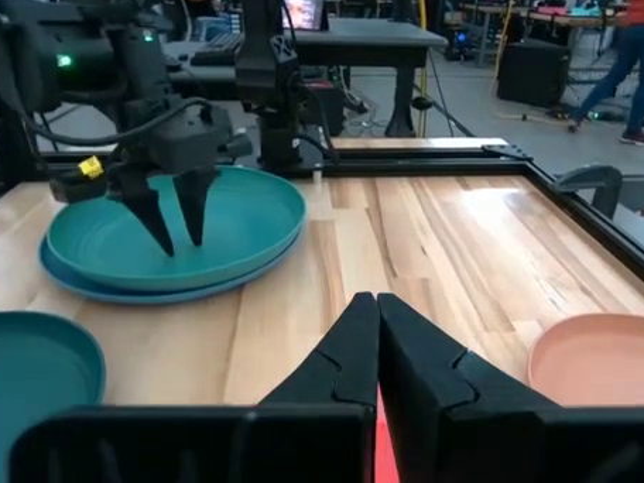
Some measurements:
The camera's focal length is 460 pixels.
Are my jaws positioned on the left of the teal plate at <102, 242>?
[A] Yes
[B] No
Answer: B
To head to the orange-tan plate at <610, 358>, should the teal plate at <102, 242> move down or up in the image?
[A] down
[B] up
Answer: A
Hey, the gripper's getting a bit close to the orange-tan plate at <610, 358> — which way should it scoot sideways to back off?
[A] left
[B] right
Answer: A
